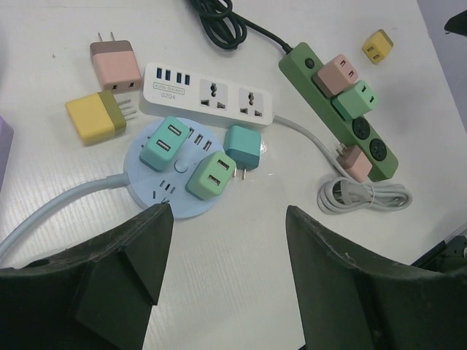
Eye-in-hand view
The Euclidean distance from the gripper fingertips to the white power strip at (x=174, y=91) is twenty centimetres.
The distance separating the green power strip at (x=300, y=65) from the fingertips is thirty-two centimetres.
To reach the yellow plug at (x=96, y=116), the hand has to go left.
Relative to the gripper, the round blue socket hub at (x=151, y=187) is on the left.
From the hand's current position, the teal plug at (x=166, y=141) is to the left.
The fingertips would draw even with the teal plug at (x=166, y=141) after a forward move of ten centimetres.
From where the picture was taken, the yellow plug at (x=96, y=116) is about twenty-seven centimetres away.
